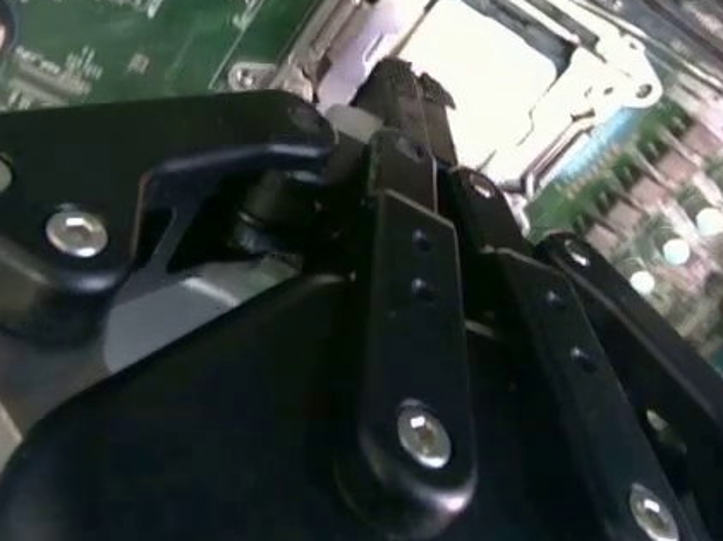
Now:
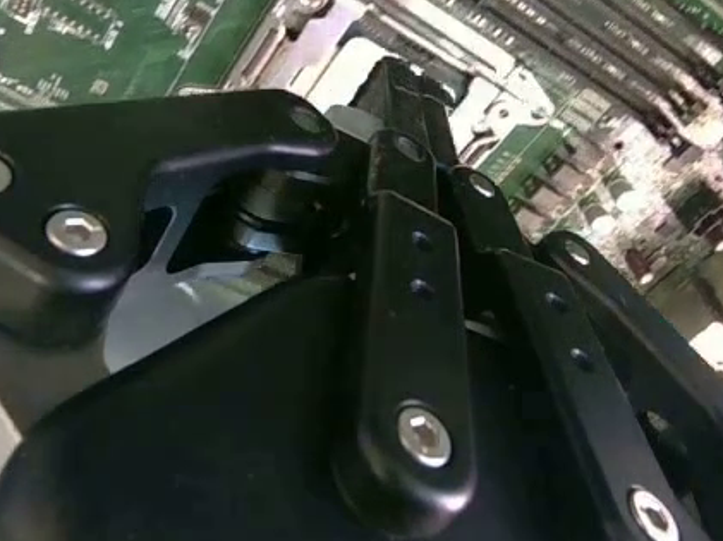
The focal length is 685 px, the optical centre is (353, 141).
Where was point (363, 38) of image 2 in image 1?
[454, 0]
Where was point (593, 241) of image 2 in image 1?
[692, 239]
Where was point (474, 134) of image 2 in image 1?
[572, 117]
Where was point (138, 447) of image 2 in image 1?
on the gripper
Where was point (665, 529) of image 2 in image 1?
on the gripper
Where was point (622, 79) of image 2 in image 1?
out of view
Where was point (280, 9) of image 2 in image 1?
out of view
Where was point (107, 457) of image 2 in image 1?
on the gripper
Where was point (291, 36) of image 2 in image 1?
out of view
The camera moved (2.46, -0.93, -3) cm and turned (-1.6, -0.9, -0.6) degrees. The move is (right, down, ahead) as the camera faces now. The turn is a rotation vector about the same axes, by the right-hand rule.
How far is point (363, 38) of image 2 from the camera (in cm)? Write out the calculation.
In image 1: (454, 0)
Lens distortion: small
With the camera's turn undone = (454, 0) rotated by (1.6, 0.9, 0.6) degrees = (467, -19)
Disparity in x = 467 − 363 = 104 px
Pixels from centre = 467 − 353 = 114 px
Depth = (focal length × move right − pixels from centre × move ahead) ÷ disparity = (685 × 2.46 − 114 × (-3)) ÷ 104 = (1685.1 − (-342)) ÷ 104 = 2027.1 ÷ 104 = 19.5 cm
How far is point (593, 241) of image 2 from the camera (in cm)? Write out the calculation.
In image 1: (692, 239)
Lens distortion: small
With the camera's turn undone = (692, 239) rotated by (1.6, 0.9, 0.6) degrees = (703, 224)
Disparity in x = 703 − 593 = 110 px
Pixels from centre = 703 − 353 = 350 px
Depth = (focal length × move right − pixels from centre × move ahead) ÷ disparity = (685 × 2.46 − 350 × (-3)) ÷ 110 = (1685.1 − (-1050)) ÷ 110 = 2735.1 ÷ 110 = 24.9 cm
